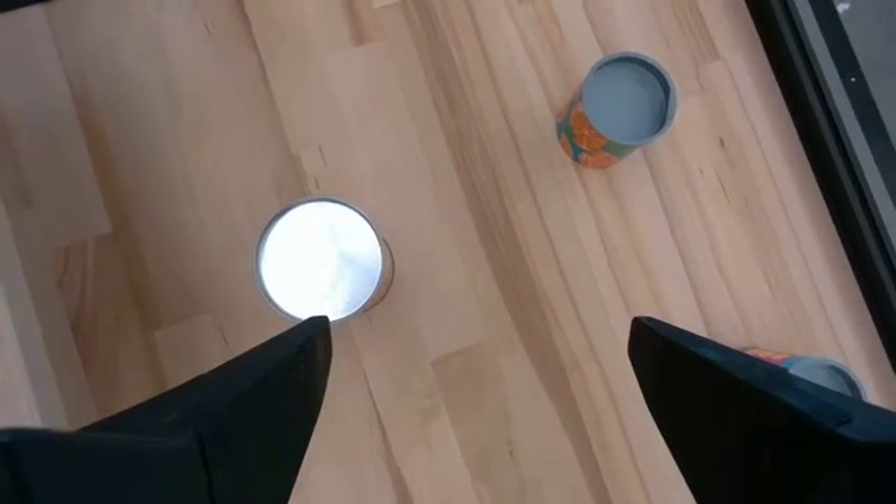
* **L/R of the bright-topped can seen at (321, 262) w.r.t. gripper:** left
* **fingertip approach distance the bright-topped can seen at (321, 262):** 126 mm
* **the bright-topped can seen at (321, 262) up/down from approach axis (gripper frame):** 32 mm down
